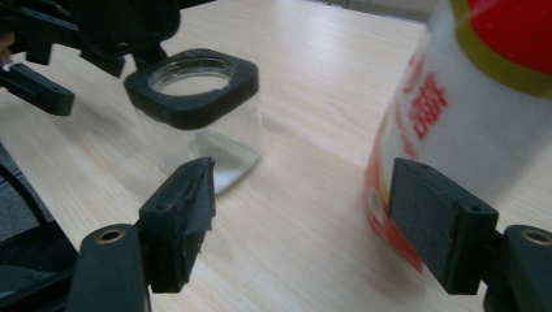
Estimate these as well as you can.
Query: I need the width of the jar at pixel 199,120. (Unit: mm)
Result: 92 millimetres
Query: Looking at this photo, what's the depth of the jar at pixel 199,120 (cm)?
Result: 16.6 centimetres
